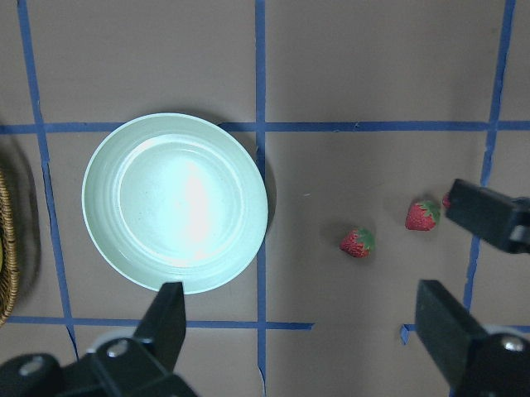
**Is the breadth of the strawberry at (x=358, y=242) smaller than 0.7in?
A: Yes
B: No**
B

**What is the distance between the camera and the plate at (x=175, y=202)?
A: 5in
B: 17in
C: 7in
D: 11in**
B

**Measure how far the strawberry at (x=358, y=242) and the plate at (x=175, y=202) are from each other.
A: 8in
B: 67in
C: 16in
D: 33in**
A

